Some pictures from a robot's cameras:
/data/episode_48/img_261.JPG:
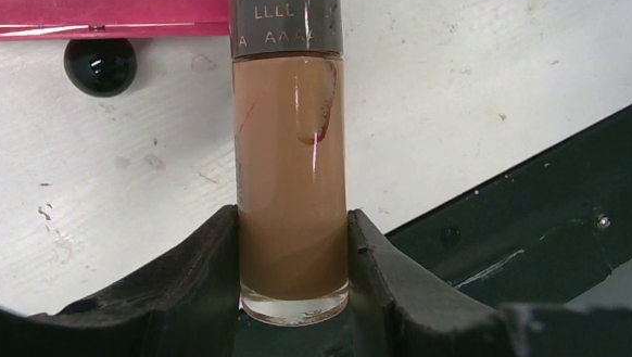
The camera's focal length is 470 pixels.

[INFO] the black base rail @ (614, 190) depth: 0.356 m
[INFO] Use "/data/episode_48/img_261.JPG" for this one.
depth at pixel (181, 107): 0.249 m
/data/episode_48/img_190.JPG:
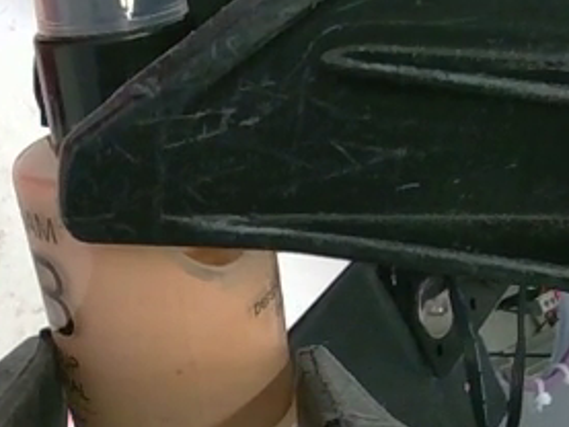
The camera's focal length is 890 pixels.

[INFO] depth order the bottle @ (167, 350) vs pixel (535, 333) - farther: Pixel (535, 333)
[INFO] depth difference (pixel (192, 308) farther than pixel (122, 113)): 0.021 m
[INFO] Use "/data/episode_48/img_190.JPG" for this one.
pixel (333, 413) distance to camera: 0.107 m
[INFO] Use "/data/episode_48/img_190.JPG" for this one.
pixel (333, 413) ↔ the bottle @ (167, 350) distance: 0.027 m
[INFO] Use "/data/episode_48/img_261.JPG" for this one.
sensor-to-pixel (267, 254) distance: 0.124 m
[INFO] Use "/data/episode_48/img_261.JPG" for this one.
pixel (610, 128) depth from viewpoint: 0.339 m
